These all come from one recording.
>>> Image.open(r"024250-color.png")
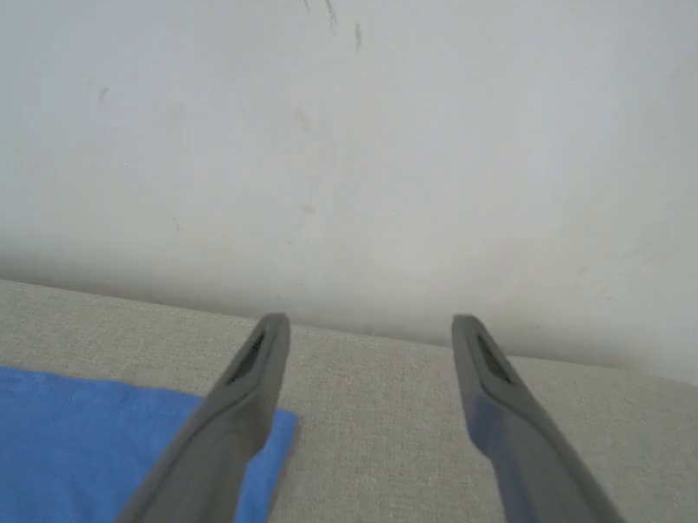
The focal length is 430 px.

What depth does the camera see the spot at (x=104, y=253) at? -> About 473 millimeters
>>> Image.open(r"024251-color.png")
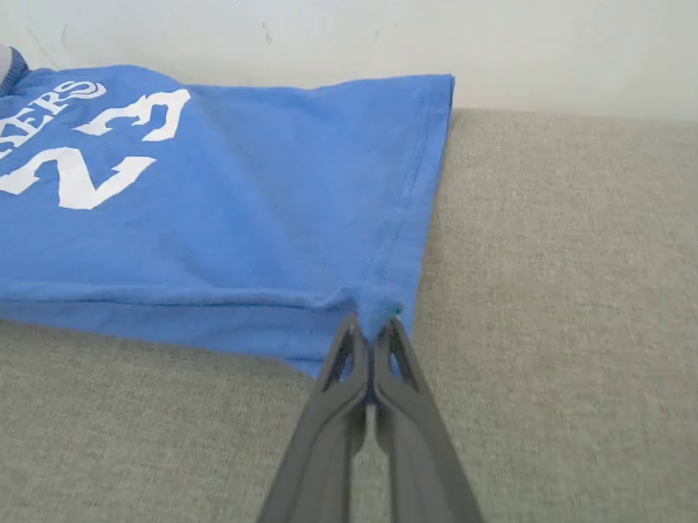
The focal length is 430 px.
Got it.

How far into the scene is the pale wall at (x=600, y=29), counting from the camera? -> About 355 millimeters
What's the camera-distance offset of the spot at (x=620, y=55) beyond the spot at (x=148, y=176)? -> About 119 millimeters
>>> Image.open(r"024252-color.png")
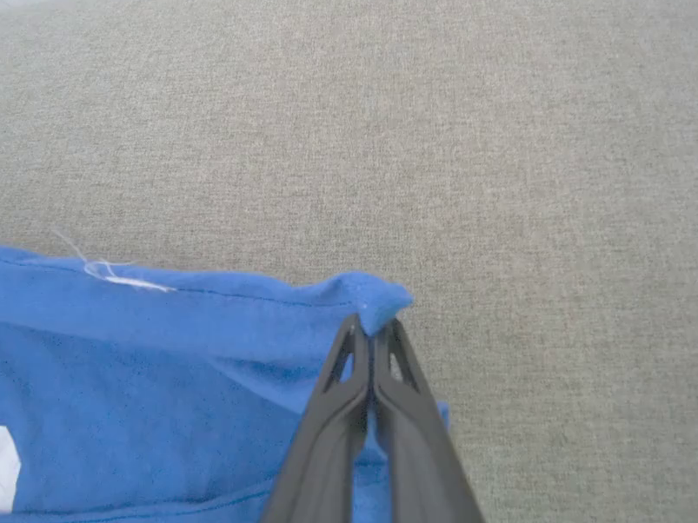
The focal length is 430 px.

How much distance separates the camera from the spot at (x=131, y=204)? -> About 225 millimeters
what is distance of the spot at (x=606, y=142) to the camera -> About 203 millimeters
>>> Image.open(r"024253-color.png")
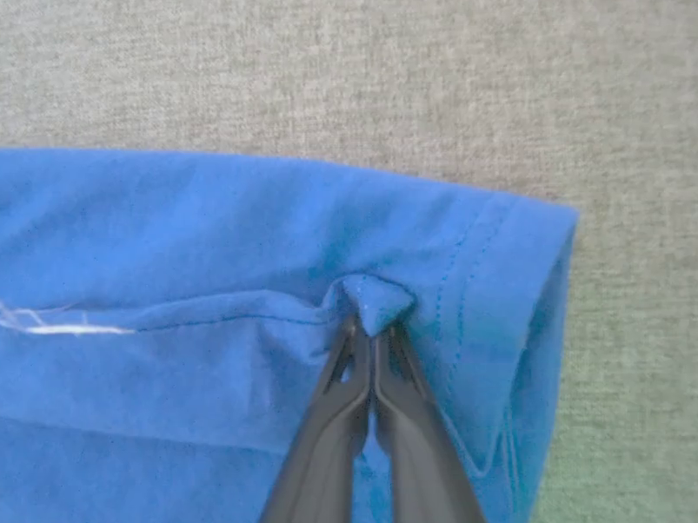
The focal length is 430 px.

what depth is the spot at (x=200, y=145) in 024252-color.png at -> About 236 millimeters
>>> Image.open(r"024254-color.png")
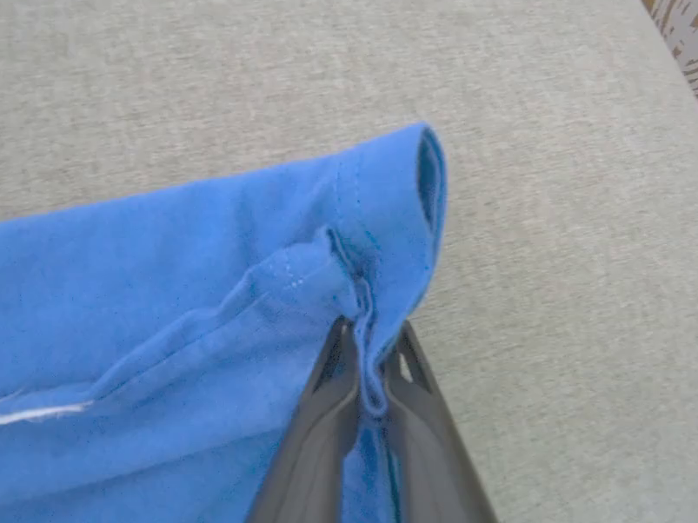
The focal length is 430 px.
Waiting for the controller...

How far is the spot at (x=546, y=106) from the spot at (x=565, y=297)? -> About 85 millimeters
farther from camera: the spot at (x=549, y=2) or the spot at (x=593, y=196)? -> The spot at (x=549, y=2)
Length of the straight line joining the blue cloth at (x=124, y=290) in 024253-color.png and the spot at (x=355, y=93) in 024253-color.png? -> About 74 millimeters
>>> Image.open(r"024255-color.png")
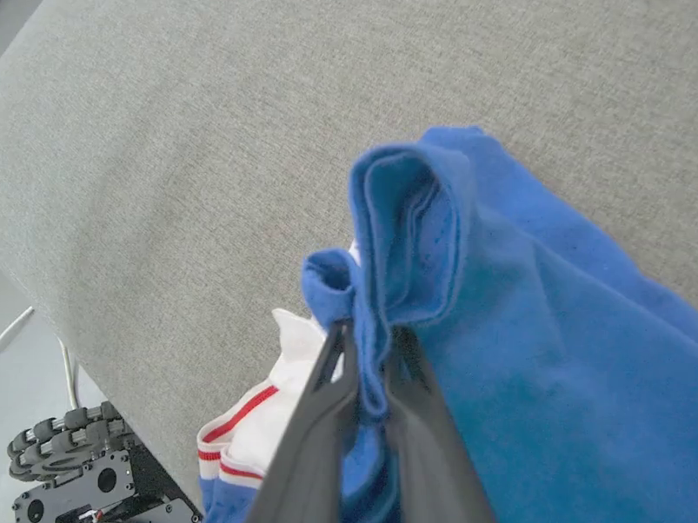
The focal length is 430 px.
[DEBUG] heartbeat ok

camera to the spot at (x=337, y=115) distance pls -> About 212 millimeters
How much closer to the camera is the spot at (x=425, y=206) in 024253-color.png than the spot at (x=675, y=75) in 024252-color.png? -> 126 millimeters
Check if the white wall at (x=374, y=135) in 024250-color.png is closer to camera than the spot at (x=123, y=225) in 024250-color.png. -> Yes
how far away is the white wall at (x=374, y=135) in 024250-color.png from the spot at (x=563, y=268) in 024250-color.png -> About 231 millimeters
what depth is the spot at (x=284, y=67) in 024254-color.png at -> About 169 millimeters
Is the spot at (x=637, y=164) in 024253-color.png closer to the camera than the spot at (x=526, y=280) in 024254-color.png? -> Yes
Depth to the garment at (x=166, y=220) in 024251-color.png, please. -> About 219 millimeters
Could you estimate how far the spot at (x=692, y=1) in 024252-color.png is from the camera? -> About 244 millimeters
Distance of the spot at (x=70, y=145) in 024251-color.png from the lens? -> About 284 millimeters
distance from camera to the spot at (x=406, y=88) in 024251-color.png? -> About 291 millimeters
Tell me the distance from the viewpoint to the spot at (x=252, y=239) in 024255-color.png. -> About 215 millimeters
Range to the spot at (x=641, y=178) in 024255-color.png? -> About 156 millimeters
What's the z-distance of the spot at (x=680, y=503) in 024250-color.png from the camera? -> About 292 millimeters
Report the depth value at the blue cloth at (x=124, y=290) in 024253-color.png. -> About 107 millimeters
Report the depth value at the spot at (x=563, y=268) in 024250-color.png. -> About 408 millimeters
